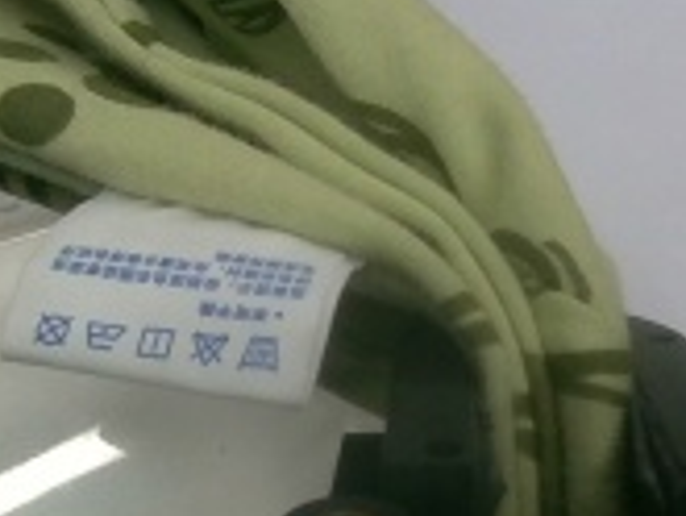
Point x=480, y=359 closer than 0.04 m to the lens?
Nope.
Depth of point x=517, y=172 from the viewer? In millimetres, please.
104 mm.
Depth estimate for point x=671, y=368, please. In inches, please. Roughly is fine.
4 in.
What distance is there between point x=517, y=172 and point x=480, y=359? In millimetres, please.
25 mm.
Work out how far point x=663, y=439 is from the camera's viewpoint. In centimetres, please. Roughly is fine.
8 cm.
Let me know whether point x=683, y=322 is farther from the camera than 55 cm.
Nope.
